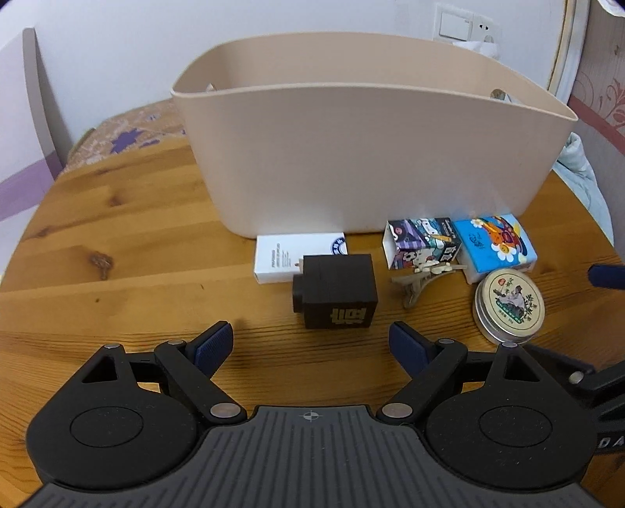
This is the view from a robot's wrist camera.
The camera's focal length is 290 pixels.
[request] how wide the black cube at pixel [336, 295] is, in centimetres?
[reply] 4.4
[request] I want to know how far the bin at pixel [371, 156] is from the black cube at pixel [336, 295]. I need it in centimetres.
[reply] 7.5
